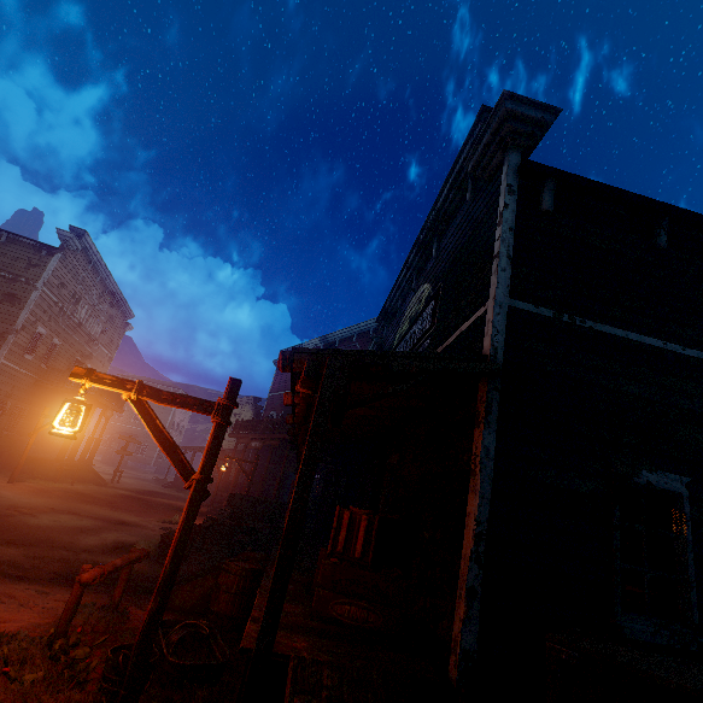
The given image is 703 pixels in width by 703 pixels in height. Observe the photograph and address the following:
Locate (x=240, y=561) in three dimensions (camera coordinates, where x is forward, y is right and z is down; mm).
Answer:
(6674, -1896, 3632)

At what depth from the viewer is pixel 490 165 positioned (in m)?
6.13

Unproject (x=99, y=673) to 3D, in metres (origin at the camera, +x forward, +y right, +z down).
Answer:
(4.38, -2.82, 3.63)

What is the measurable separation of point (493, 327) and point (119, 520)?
14.9m

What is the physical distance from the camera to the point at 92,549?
9.44m

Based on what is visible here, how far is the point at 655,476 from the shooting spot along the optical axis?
169 inches

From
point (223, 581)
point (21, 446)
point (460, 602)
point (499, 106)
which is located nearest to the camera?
point (460, 602)

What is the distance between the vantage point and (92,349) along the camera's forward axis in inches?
1106

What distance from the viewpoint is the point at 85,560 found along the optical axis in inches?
332

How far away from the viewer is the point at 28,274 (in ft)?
65.2

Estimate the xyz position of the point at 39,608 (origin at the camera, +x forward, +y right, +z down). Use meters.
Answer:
(5.66, -4.49, 3.71)

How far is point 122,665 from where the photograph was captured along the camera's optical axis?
12.8 feet

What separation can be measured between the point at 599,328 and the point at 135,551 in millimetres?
7655

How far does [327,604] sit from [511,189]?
5.88 meters

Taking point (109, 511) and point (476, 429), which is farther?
point (109, 511)

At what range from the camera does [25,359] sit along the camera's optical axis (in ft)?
67.5

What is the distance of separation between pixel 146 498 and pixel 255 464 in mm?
8507

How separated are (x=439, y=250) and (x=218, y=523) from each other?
447 inches

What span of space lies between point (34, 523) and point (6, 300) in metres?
13.7

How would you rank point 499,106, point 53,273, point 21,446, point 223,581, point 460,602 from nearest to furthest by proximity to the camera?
point 460,602, point 499,106, point 223,581, point 53,273, point 21,446

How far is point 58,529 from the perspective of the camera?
10.6m

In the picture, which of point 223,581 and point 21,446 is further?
point 21,446

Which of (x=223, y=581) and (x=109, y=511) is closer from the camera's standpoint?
(x=223, y=581)
